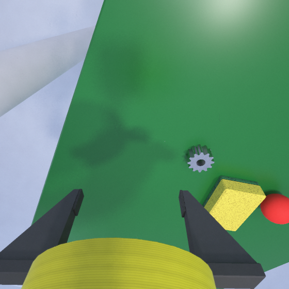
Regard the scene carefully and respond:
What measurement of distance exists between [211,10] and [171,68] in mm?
57

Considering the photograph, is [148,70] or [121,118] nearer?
[148,70]

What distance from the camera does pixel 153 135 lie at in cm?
24.1

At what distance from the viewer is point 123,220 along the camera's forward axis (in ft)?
1.173

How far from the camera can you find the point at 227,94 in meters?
0.205

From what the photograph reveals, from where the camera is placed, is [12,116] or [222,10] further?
[12,116]

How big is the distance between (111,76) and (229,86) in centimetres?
12.6

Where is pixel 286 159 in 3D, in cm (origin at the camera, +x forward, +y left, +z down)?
(25.1, -18.9, 2.0)

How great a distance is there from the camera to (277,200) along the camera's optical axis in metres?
0.267

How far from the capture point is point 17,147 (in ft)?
4.771

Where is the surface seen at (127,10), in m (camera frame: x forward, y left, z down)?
(0.167, 0.015, -0.118)

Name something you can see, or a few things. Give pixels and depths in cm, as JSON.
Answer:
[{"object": "sponge", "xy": [233, 201], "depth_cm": 26.5}, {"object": "gear", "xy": [200, 154], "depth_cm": 23.4}, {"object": "ball", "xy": [276, 208], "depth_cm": 26.2}]

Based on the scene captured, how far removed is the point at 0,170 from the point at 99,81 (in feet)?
6.106

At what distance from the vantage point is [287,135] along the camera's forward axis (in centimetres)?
23.1

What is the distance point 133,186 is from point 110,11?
0.743ft

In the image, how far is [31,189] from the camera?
1744 millimetres

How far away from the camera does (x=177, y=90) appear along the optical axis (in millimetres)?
205

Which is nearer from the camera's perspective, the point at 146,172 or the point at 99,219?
the point at 146,172
